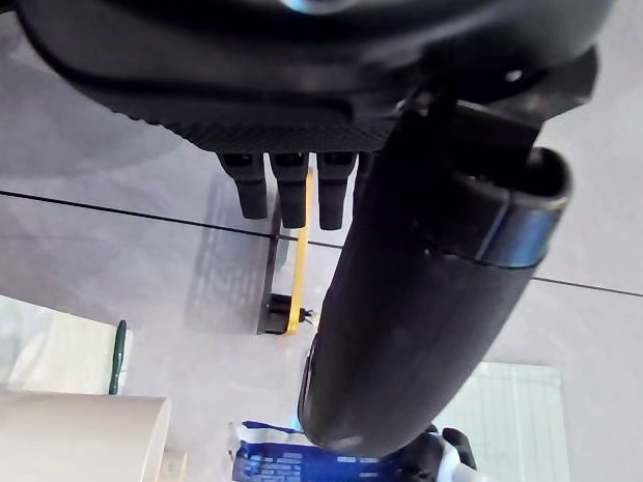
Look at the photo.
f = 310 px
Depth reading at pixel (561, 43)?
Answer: The camera is 5 cm from pixel (561, 43).
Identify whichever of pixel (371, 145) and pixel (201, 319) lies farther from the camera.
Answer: The more distant is pixel (201, 319).
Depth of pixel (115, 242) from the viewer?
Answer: Roughly 54 cm from the viewpoint.
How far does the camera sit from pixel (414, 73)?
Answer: I'd estimate 5 cm.
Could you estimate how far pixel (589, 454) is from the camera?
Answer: Somewhere near 52 cm.
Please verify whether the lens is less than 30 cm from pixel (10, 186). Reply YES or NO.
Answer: NO
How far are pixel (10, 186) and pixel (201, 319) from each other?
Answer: Close to 37 cm.
